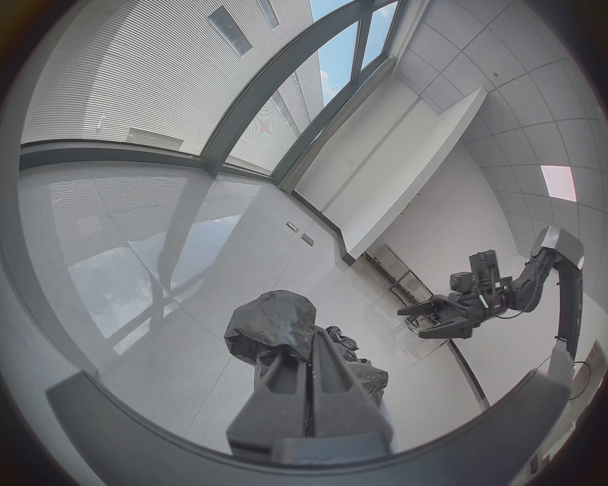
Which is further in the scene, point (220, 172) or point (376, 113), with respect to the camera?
point (376, 113)

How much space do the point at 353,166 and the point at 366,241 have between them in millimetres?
1506

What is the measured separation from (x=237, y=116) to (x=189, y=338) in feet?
3.962

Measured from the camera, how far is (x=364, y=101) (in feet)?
6.822

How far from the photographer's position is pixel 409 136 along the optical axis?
2090 mm

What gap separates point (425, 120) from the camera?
1934mm

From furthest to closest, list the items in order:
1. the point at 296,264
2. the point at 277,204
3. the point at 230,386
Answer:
the point at 277,204
the point at 296,264
the point at 230,386

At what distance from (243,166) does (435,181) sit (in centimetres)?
298.6

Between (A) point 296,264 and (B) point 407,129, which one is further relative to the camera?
(B) point 407,129

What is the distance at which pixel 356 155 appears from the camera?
2.382 metres

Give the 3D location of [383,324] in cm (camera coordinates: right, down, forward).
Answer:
(57.4, 58.1, 104.1)

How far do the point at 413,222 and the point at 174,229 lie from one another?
10.143 feet

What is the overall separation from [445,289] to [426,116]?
3.295 metres

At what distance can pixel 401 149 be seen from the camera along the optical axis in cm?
218.4

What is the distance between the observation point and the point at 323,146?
241.7 centimetres

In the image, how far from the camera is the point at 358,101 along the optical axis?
6.051ft

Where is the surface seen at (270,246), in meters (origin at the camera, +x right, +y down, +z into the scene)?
(-0.172, 0.014, 0.861)

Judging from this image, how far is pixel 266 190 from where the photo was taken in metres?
1.794

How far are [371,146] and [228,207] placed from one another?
250.0cm

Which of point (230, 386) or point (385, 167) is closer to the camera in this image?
point (230, 386)

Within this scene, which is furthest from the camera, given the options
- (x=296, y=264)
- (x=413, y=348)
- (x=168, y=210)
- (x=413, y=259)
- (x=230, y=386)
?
(x=413, y=259)

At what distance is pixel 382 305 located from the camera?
136.8 cm

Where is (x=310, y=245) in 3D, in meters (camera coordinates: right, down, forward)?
(0.054, 0.016, 1.309)
